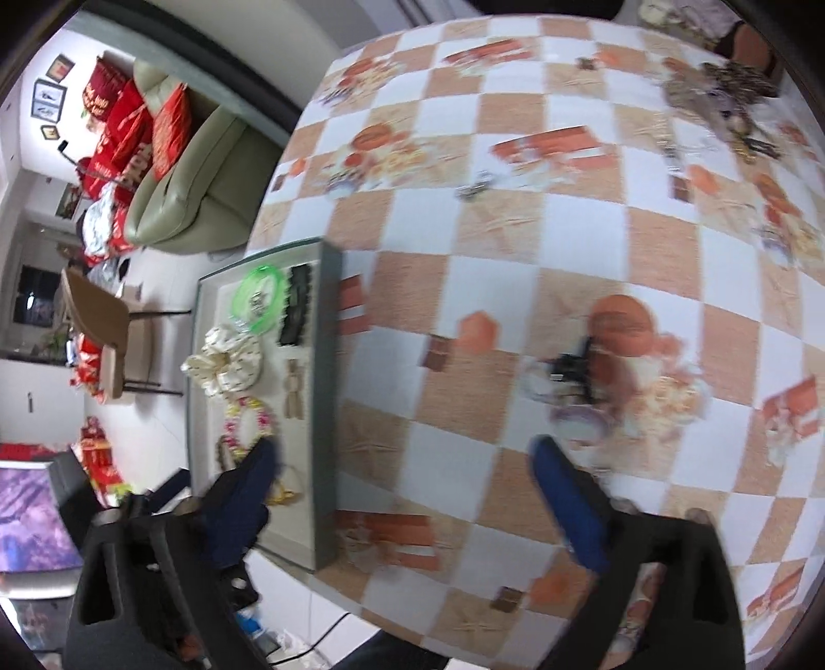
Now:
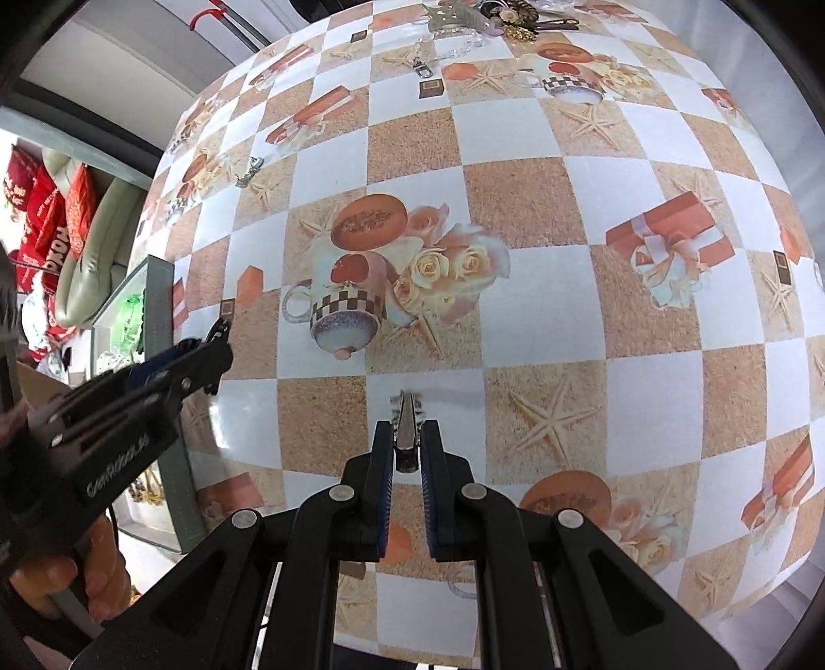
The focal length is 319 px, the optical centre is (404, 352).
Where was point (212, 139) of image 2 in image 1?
[398, 112]
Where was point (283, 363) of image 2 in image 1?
[509, 433]
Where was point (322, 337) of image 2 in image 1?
[560, 424]
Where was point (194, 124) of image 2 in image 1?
[359, 81]
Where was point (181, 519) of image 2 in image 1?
[320, 541]
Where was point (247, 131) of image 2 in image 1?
[458, 124]
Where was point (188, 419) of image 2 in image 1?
[349, 442]
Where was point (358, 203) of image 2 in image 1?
[617, 300]
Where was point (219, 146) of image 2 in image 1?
[412, 125]
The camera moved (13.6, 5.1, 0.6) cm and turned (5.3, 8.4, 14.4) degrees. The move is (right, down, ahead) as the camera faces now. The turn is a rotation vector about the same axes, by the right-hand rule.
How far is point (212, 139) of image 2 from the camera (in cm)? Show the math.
In image 1: (398, 112)
Lens distortion: too large to triangulate
Depth by eye ≈ 28.3 cm
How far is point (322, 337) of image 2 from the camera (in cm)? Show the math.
In image 1: (560, 424)
Lens distortion: too large to triangulate
Depth by eye ≈ 19.3 cm
